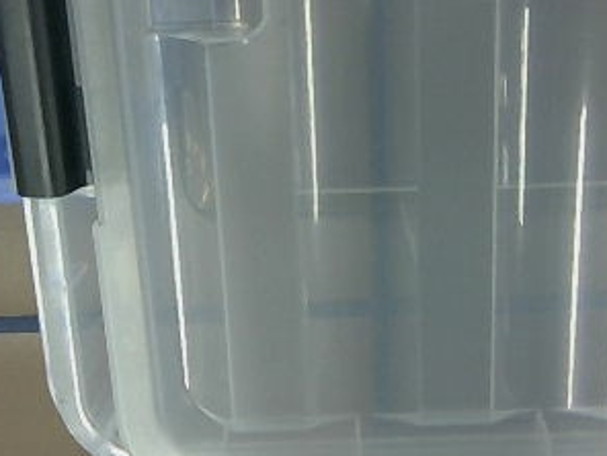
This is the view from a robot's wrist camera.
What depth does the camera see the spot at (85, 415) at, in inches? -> 12.0
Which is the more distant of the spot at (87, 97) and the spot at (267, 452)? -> spot at (267, 452)
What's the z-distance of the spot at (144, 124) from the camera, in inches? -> 10.8
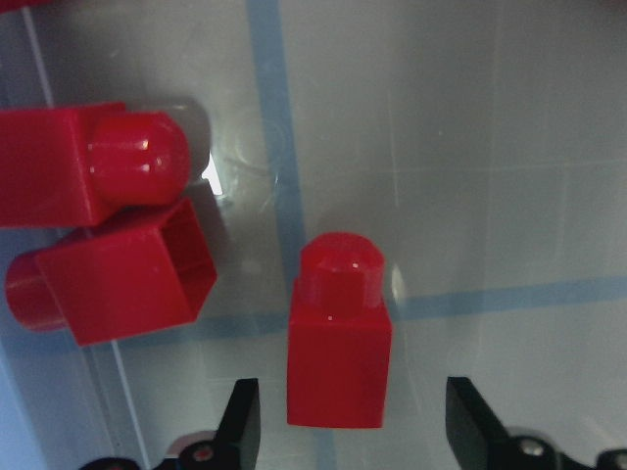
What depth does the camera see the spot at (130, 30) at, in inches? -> 5.5
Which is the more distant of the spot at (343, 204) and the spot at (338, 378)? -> spot at (343, 204)
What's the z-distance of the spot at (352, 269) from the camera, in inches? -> 5.2
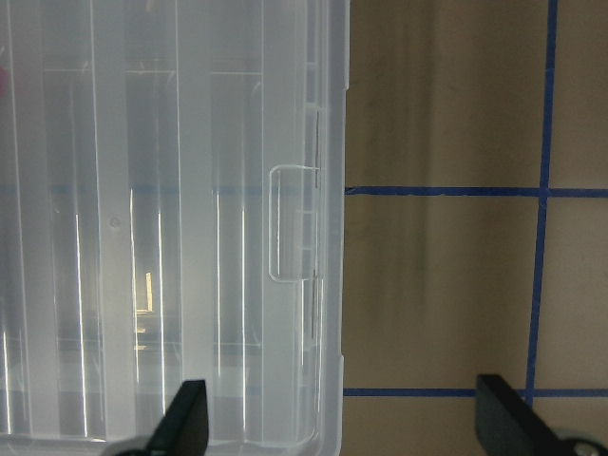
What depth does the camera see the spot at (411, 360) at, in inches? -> 20.6
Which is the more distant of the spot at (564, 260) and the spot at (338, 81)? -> spot at (564, 260)
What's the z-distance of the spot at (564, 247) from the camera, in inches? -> 20.0
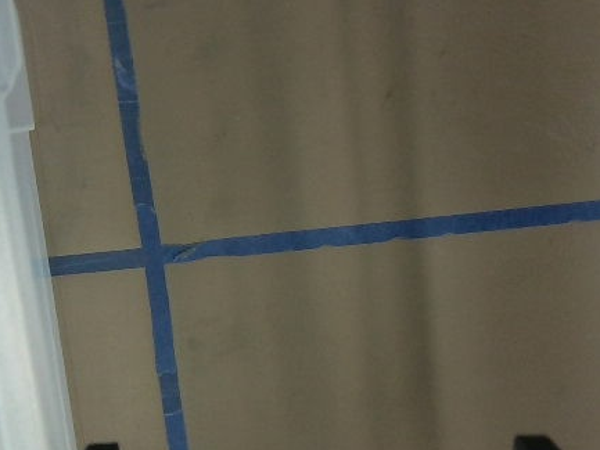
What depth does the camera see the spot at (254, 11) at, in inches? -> 12.1
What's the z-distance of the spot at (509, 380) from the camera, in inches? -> 13.6
